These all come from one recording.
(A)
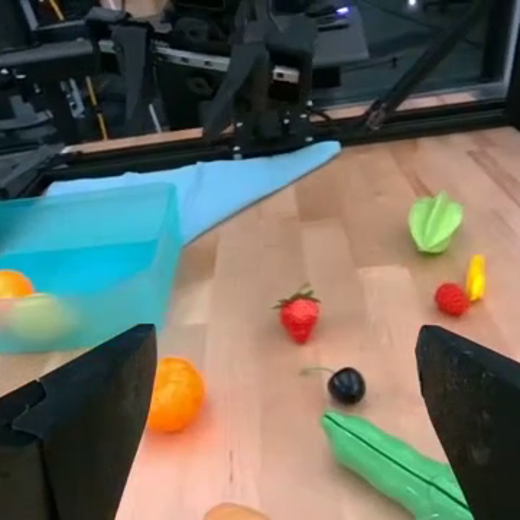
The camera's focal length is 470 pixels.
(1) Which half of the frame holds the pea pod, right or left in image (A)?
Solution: Right.
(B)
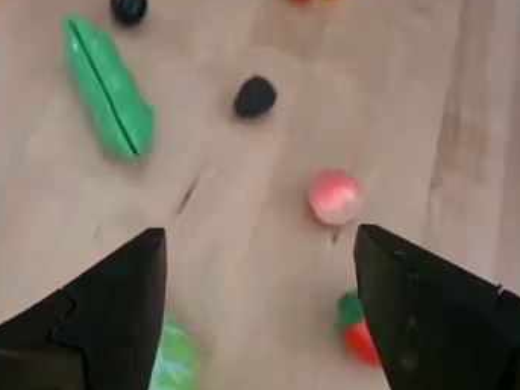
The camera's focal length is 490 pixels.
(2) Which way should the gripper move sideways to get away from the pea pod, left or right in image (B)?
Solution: Right.
